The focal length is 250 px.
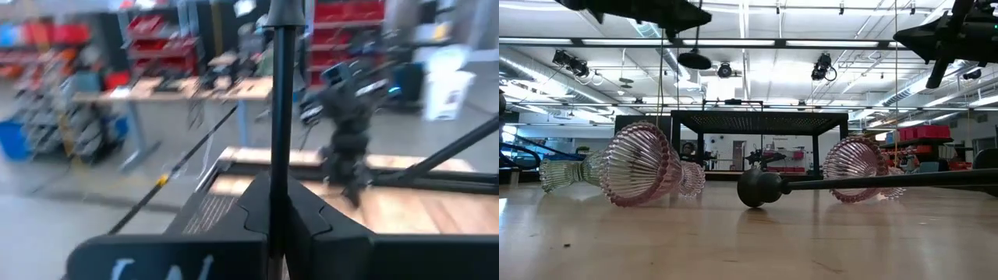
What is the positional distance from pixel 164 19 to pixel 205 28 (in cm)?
72.8

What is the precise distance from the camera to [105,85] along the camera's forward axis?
227.9 cm

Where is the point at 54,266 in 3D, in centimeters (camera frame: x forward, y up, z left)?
(151.2, -75.3, 119.1)

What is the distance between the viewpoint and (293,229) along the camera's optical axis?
76 millimetres

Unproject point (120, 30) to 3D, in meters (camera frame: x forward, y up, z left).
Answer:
(4.478, 2.002, 2.348)

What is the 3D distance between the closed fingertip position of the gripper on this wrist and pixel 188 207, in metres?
0.537

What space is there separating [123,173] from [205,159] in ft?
2.652

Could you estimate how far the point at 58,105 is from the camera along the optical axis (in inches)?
90.47

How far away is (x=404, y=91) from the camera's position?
11.377ft

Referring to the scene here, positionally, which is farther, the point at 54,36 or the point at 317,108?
the point at 54,36

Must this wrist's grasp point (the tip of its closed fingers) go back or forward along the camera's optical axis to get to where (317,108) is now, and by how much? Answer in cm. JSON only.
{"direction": "forward", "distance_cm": 40.5}

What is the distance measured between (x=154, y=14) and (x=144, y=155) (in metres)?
2.952

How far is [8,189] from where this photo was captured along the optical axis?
2312 mm

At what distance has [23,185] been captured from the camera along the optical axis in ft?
7.724

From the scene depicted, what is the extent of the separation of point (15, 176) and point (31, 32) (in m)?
1.430

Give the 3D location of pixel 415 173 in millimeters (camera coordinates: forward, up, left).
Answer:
(624, -77, -410)

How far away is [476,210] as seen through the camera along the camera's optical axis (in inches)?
21.72

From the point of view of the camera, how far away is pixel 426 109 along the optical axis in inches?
126.79

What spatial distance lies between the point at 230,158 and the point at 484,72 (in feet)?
17.275

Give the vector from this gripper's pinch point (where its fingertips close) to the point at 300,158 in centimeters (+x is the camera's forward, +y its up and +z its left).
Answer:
(68.9, -3.2, -14.4)

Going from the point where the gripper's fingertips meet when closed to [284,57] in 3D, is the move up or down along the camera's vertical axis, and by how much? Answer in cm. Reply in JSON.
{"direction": "up", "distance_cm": 4.4}

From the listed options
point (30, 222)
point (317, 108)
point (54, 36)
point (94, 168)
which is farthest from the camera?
point (94, 168)

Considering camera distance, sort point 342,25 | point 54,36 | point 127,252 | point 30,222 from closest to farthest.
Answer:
point 127,252, point 30,222, point 54,36, point 342,25

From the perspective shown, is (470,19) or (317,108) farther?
(470,19)

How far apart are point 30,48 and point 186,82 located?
1.407 m

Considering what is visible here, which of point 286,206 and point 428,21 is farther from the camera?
point 428,21

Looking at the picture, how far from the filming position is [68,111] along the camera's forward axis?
2372 mm
